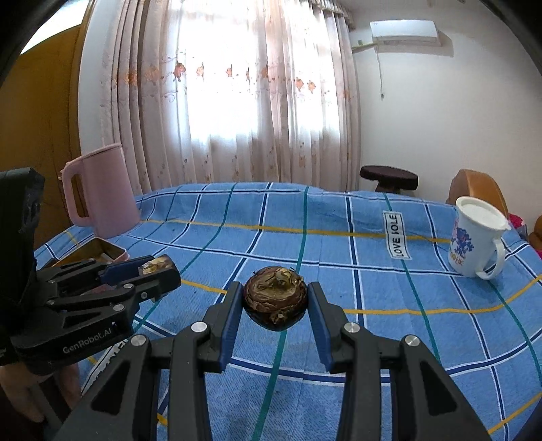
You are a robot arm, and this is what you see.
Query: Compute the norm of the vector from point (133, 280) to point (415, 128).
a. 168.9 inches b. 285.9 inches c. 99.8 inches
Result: c
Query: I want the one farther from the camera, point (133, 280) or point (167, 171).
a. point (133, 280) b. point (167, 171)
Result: b
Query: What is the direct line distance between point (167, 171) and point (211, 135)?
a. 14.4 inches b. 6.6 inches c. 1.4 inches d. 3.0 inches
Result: a
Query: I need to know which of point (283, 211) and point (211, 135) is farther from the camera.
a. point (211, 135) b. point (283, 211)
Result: a
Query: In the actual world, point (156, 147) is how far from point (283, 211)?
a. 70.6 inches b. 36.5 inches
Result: b
